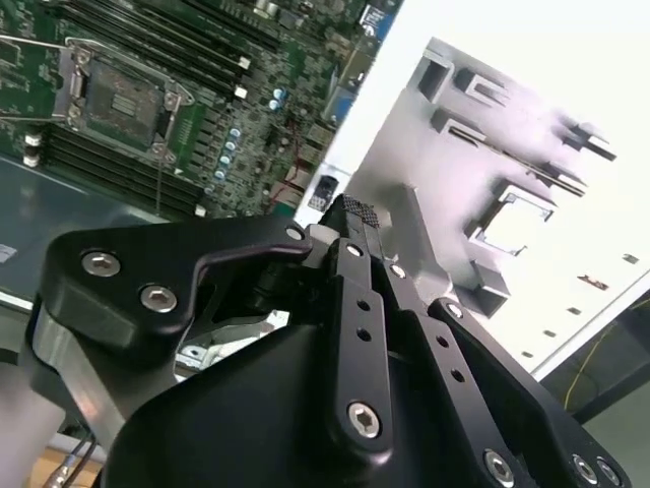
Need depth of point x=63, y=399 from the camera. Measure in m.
0.080 m.
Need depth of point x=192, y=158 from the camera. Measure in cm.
34.8 cm.
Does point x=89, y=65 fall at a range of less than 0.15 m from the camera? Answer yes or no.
No.
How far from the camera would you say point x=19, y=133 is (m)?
0.347 m.
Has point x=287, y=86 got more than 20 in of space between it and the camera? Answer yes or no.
No.
